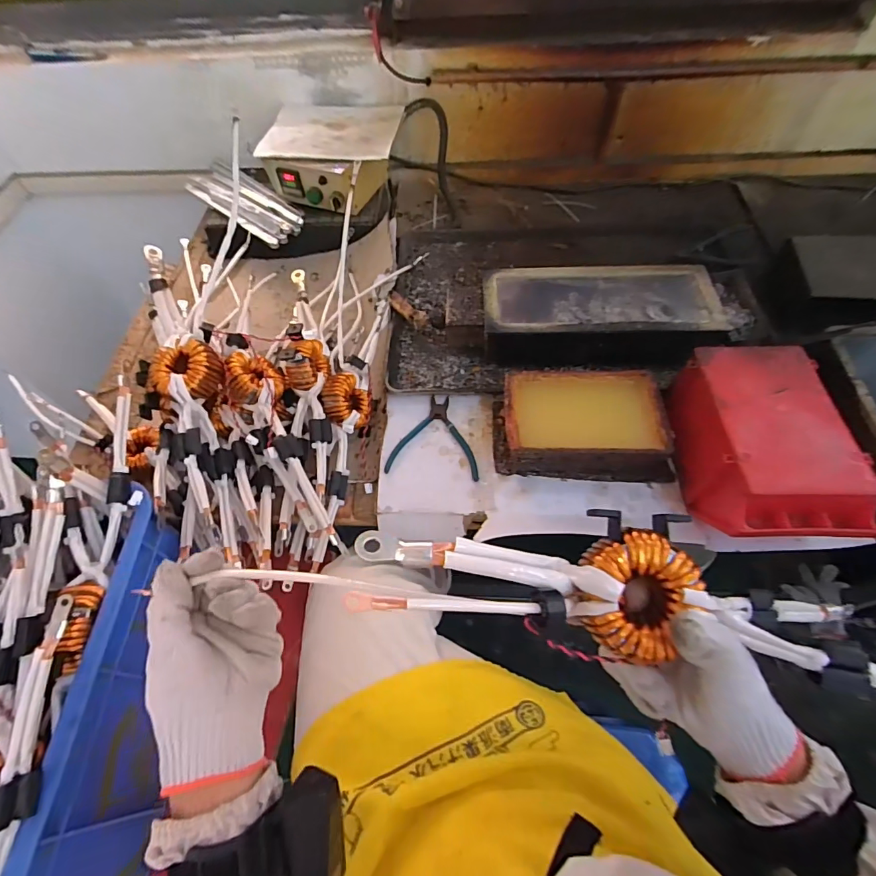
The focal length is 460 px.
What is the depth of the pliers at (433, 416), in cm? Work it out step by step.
Opposite edges: (383, 469), (478, 469)
Real size parallel to the image plane ≈ 13.7 cm
Apparent size = 478 − 383 = 95 px
Depth = focal length × real size / apparent size = 460 × 13.7 / 95 = 66.3 cm
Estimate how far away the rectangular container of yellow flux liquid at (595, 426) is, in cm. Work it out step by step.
Opposite edges: (494, 428), (670, 429)
Real size parallel to the image plane ≈ 24.0 cm
Apparent size = √((670 − 494)² + (429 − 428)²) = 176 px
Depth = focal length × real size / apparent size = 460 × 24.0 / 176 = 62.7 cm
